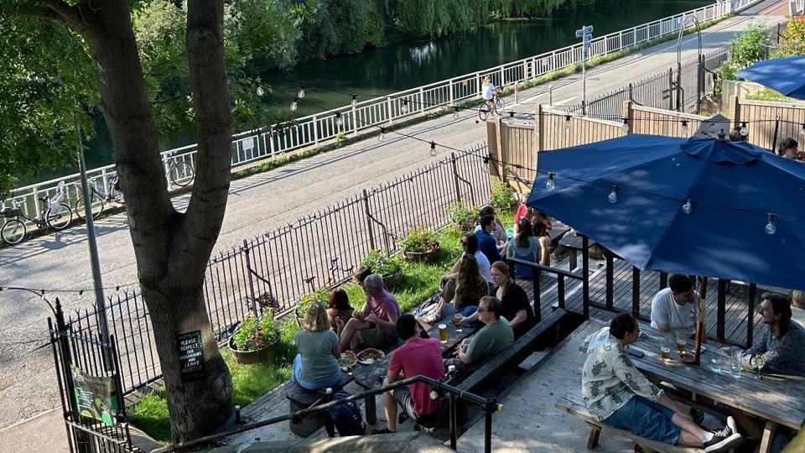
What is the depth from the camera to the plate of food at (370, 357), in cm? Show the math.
Edges: (357, 361), (381, 351)
Physical span parallel to the image plane ≈ 30.2 cm
Span in pixels = √((381 − 357)² + (361 − 351)²) = 26 px
Focal length ≈ 800 px
Depth = focal length × physical span ÷ span in pixels = 800 × 30.2 ÷ 26 = 929.2 cm
